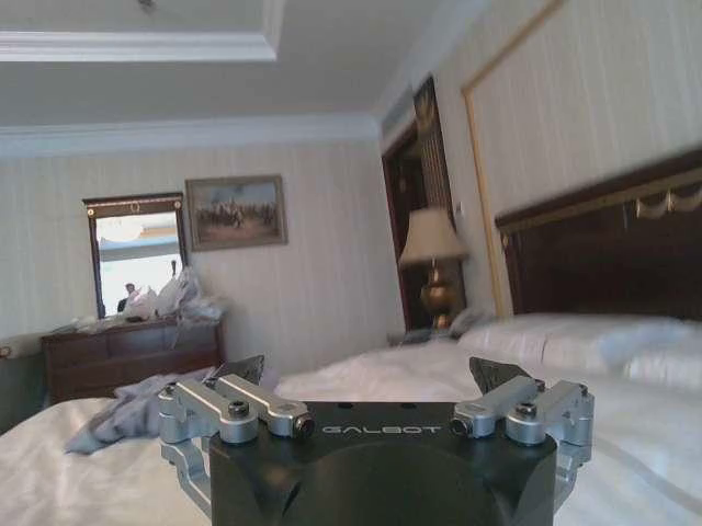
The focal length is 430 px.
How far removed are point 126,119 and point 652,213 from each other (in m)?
3.581

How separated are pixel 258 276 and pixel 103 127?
1742mm

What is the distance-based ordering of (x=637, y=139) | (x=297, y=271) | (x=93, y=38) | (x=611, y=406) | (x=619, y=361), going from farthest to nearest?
(x=297, y=271), (x=93, y=38), (x=637, y=139), (x=619, y=361), (x=611, y=406)

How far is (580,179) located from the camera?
173.6 cm

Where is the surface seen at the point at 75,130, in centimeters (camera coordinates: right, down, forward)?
(-218.5, -109.0, 344.2)

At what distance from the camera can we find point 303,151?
12.744 ft

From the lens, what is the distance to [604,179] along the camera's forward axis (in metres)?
1.563

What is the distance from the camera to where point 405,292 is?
3.866m

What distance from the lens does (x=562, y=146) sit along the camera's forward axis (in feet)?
5.968

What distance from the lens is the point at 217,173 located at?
12.121 ft

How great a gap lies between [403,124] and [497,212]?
4.786 ft

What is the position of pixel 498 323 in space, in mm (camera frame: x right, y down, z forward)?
(663, 253, 1861)

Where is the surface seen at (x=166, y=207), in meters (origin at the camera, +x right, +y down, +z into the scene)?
(-1.477, -0.478, 3.528)

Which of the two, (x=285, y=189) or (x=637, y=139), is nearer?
(x=637, y=139)

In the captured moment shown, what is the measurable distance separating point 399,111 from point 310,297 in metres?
1.733

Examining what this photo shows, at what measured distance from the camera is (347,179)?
395.4 centimetres

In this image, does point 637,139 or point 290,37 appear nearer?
point 637,139

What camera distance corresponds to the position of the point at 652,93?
4.612 feet

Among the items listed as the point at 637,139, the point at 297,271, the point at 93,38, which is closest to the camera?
the point at 637,139

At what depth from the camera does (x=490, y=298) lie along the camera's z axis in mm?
2471

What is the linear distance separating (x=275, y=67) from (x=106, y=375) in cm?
242.8

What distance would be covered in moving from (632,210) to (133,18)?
273.7cm

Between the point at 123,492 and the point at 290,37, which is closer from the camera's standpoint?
the point at 123,492
